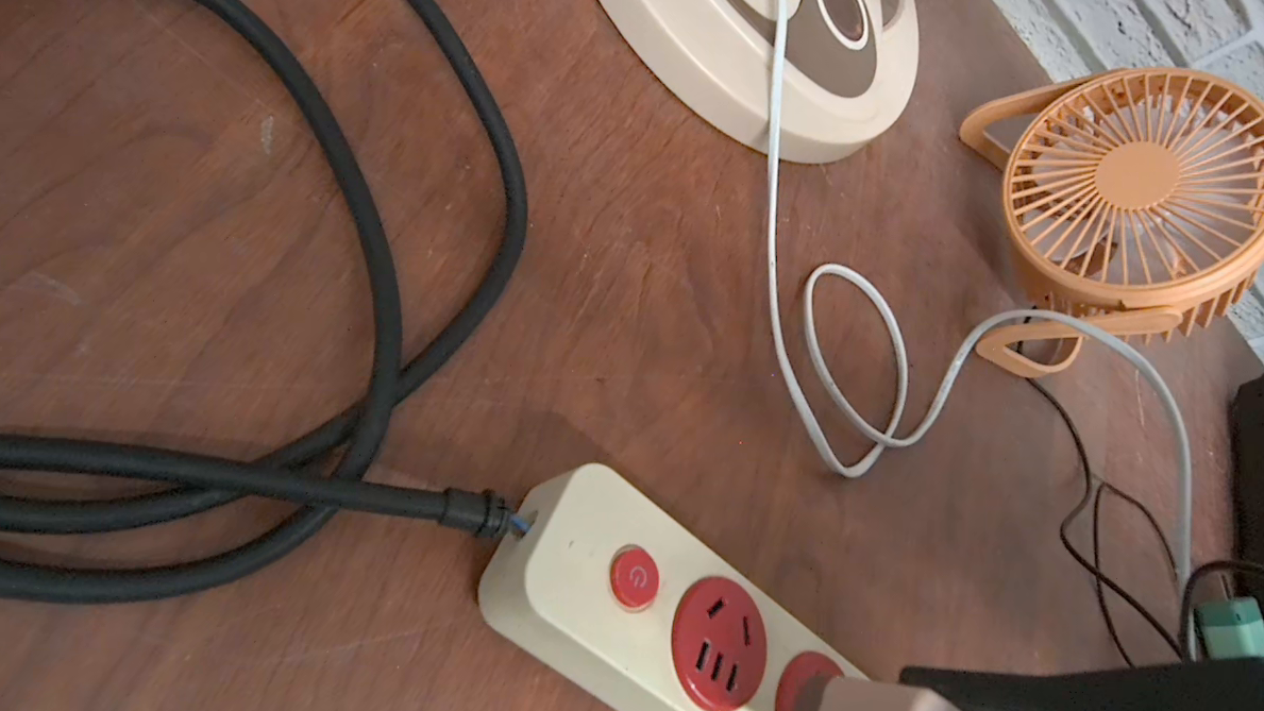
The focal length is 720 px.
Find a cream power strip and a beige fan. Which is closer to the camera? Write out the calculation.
Cream power strip: at (613, 596), depth ≈ 19.0 cm
Beige fan: at (1151, 167), depth ≈ 35.7 cm
Comparison: 19.0 < 35.7
Closer: cream power strip
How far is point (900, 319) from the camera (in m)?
0.351
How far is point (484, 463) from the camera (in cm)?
21.1
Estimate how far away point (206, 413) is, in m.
0.173
